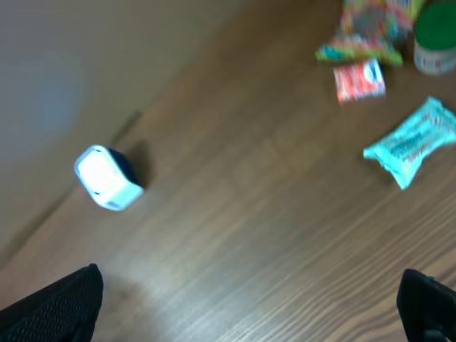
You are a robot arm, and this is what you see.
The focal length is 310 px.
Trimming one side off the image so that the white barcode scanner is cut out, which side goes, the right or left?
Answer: Left.
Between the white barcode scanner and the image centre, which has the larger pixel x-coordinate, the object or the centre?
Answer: The centre.
